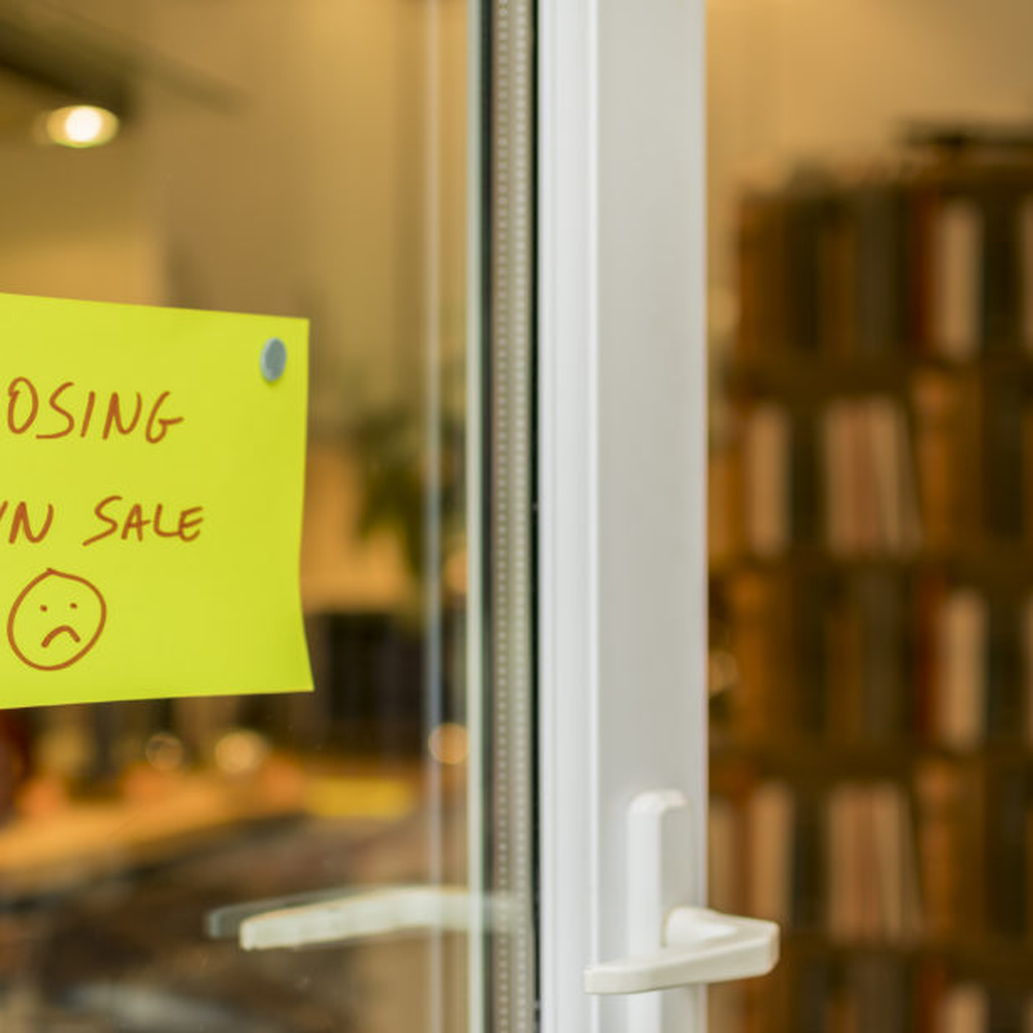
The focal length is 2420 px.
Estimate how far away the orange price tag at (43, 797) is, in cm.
275.0
